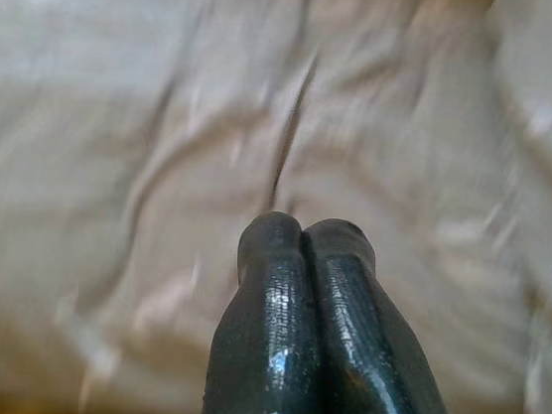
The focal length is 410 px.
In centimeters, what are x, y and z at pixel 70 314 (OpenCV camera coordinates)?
(-16.5, 8.6, 31.5)

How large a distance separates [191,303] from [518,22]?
0.443 m

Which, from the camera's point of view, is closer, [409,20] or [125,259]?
[125,259]

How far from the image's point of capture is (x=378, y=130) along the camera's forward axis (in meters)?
0.420

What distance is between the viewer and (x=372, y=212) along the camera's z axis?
1.217 ft

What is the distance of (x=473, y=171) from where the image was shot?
0.399 meters

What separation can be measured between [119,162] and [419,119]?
12.36 inches

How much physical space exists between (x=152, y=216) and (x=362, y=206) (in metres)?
0.194

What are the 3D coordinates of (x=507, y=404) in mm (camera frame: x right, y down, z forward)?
(175, 149, 295)

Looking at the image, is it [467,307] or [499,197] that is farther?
[499,197]

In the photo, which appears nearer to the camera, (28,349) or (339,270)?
(339,270)

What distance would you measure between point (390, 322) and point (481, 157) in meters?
0.403

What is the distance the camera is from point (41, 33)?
456mm

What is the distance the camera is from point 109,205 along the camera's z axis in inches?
14.15

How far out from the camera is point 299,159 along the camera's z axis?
394 mm

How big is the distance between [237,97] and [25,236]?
24.2 centimetres

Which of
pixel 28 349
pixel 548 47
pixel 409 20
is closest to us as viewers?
pixel 28 349

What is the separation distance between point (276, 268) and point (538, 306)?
0.324 meters

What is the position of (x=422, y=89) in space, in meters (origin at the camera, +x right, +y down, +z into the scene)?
(0.167, -0.134, 0.457)

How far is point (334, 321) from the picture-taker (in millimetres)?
61

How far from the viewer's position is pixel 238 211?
14.32 inches

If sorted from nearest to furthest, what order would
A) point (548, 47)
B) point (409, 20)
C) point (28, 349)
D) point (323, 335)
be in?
point (323, 335) < point (28, 349) < point (548, 47) < point (409, 20)

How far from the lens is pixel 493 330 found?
322 millimetres
